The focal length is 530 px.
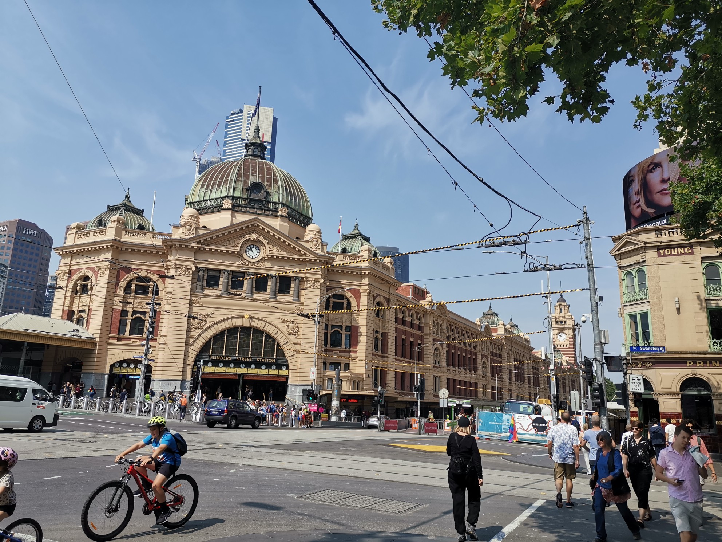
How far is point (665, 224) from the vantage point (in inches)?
1359

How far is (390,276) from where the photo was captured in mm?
57969

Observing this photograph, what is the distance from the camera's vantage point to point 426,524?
27.6 ft

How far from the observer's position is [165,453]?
7344mm

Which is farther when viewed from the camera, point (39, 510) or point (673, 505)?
point (39, 510)

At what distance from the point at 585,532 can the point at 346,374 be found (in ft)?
140

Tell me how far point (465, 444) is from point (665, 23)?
6961mm

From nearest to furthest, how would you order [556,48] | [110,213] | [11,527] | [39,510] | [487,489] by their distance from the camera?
[11,527] → [556,48] → [39,510] → [487,489] → [110,213]

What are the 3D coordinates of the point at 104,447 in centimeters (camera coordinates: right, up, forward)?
(-796, -548, 1648)

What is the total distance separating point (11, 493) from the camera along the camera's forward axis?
17.8ft

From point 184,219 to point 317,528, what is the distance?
145ft

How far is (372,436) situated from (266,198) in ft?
103

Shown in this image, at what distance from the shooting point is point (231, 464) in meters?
14.2

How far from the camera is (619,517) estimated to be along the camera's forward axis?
9.64 metres

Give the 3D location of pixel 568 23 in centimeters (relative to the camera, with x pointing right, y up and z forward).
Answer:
(239, 284, 608)

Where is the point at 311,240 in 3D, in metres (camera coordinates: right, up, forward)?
(-4.78, 2.95, 51.41)

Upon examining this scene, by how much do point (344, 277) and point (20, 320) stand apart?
27.8 metres

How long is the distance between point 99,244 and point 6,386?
31.0 meters

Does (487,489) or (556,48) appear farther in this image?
(487,489)

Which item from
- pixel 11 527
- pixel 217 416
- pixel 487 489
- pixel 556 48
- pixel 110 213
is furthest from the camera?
pixel 110 213

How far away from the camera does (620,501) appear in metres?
7.89

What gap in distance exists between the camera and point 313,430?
3338 cm

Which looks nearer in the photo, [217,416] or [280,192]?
[217,416]
